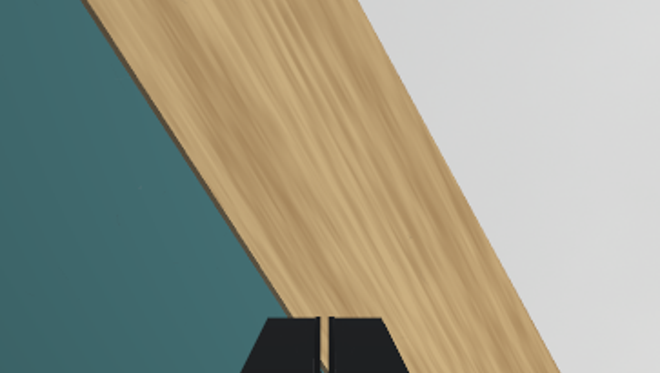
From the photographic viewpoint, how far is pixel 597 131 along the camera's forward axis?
226mm

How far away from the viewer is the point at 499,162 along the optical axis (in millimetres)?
229

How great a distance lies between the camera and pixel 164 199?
1.10m

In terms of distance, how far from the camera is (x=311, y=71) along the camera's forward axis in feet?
0.71

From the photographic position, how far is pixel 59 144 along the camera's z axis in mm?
1062
